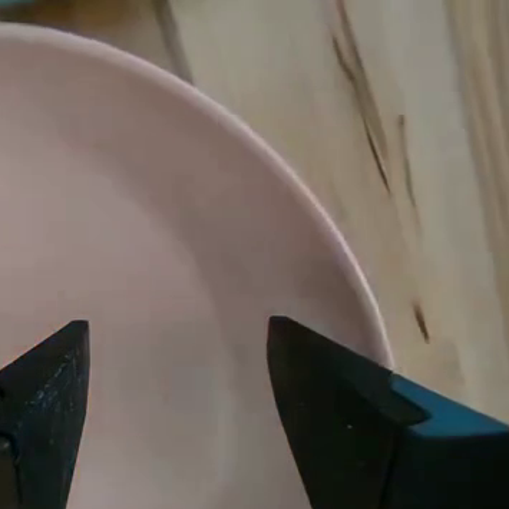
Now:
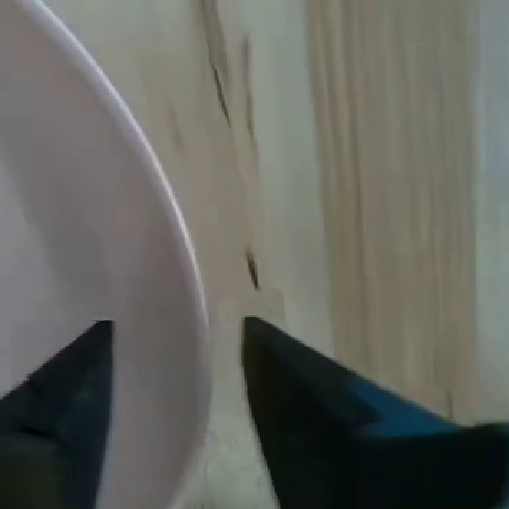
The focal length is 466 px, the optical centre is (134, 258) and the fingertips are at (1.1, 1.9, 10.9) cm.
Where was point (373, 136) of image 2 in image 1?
out of view
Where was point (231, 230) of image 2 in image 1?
[397, 285]
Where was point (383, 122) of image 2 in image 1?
out of view
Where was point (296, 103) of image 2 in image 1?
[455, 165]
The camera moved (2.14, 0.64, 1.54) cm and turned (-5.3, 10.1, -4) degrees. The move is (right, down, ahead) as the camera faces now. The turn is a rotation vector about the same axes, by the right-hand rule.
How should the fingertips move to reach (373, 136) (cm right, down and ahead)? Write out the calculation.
Match in image 1: out of view, so can't triangulate
Estimated depth ~ 10.1 cm
Right of the camera = (x - centre x) * depth / focal length = (373 - 134) * 10.1 / 466 = 5.2 cm
Down from the camera = (y - centre y) * depth / focal length = (136 - 258) * 10.1 / 466 = -2.6 cm
Offset = (right, down, depth) - fingertips = (5.2, -2.6, 10.1) - (1.1, 1.9, 10.9) = (4.1, -4.5, -0.8) cm
Between the fingers? no
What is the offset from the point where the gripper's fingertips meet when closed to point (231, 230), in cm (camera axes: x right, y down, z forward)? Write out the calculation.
Match in image 1: (397, 285)
Lens distortion: small
Without the rotation = (397, 285) rotated by (5.3, -10.1, 4) degrees = (296, 255)
Parallax in x = 296 - 231 = 65 px
Pixels from centre = 296 - 134 = 162 px
Depth = (focal length * move right - pixels from centre * move ahead) / parallax = (466 * 2.14 - 162 * 1.54) / 65 = (997.24 - 249.48) / 65 = 747.76 / 65 = 11.5 cm
Right of the camera = (x - centre x) * depth / focal length = (231 - 134) * 11.5 / 466 = 2.4 cm
Down from the camera = (y - centre y) * depth / focal length = (230 - 258) * 11.5 / 466 = -0.7 cm
Offset = (right, down, depth) - fingertips = (2.4, -0.7, 11.5) - (1.1, 1.9, 10.9) = (1.3, -2.6, 0.6) cm
Between the fingers? no
